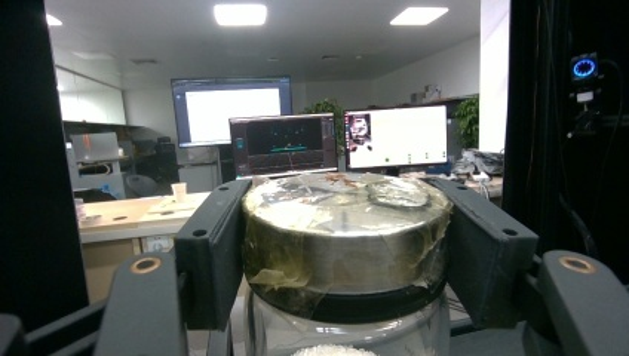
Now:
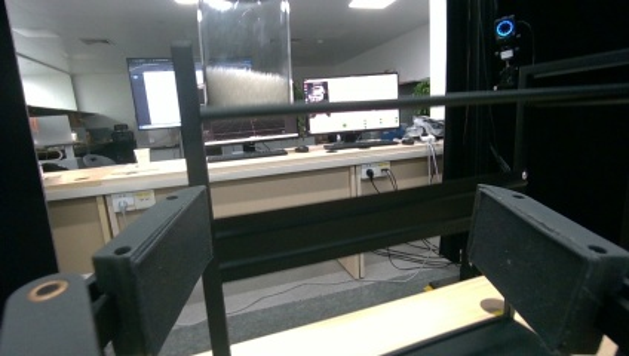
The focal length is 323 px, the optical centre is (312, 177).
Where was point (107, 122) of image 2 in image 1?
[152, 135]
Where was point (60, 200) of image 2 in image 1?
[97, 242]
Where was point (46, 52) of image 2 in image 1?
[101, 72]
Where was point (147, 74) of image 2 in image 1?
[189, 94]
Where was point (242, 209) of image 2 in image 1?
hidden
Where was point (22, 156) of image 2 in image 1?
[63, 201]
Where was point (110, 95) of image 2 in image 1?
[155, 111]
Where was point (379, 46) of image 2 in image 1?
[420, 61]
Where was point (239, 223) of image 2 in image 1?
out of view
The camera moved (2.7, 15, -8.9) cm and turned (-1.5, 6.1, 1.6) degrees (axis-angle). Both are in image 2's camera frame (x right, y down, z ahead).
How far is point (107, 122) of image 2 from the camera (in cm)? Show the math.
Match in image 1: (152, 135)
Lens distortion: small
Corrected for the turn = (152, 135) rotated by (1.5, -6.1, -1.6) degrees = (105, 129)
Shift in y = 129 - 122 = 7 px, too small to triangulate
Estimated depth ≈ 529.7 cm
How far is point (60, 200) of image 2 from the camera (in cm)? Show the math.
Match in image 1: (97, 242)
Lens distortion: small
Corrected for the turn = (97, 242) rotated by (1.5, -6.1, -1.6) degrees = (47, 245)
Shift in y = 245 - 200 = 45 px
Pixels from centre = 245 - 177 = 68 px
Depth = (focal length × move down - pixels from centre × move ahead) / shift = (323 × 15 - 68 × (-8.9)) / 45 = (4845 - (-605.2)) / 45 = 5450.2 / 45 = 121.1 cm
